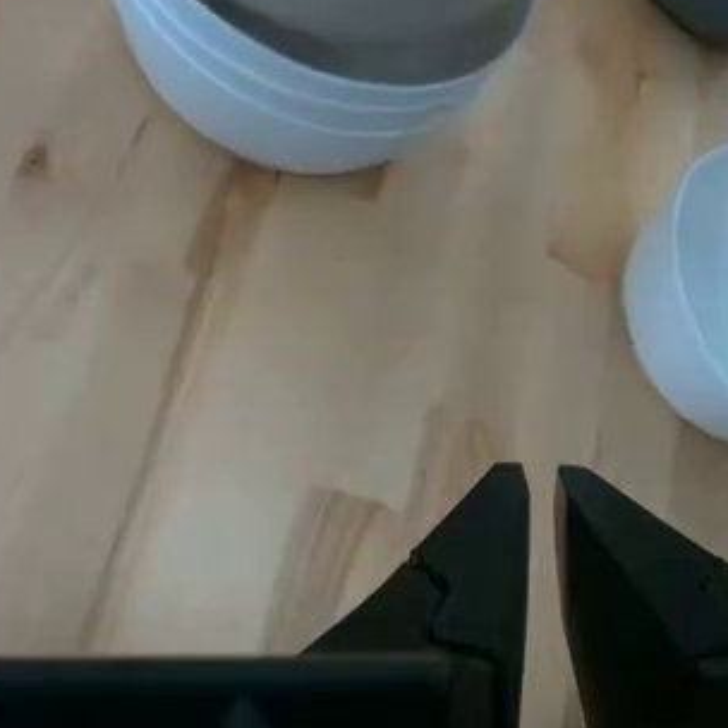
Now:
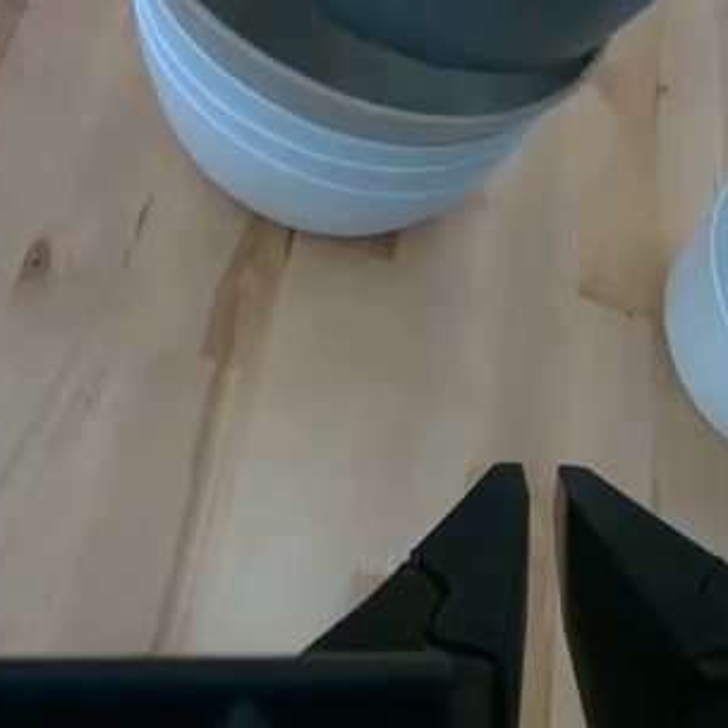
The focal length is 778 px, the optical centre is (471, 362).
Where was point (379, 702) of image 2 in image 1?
on the gripper
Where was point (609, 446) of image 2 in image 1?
[562, 403]
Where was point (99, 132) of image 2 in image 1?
[103, 46]
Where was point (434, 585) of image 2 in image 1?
on the gripper
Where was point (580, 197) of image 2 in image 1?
[556, 165]
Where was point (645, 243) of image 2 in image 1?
[612, 215]
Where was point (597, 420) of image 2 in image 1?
[551, 373]
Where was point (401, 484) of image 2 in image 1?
[363, 410]
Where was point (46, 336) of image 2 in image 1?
[38, 232]
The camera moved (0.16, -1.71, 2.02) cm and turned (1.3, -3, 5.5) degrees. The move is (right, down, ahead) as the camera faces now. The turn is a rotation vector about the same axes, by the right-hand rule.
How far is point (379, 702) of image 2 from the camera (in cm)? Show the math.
Same point in image 1: it moves with the camera, so can't triangulate
Depth by eye: about 3.4 cm
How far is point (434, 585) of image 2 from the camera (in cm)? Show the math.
Same point in image 1: it moves with the camera, so can't triangulate
Depth by eye: about 6.8 cm
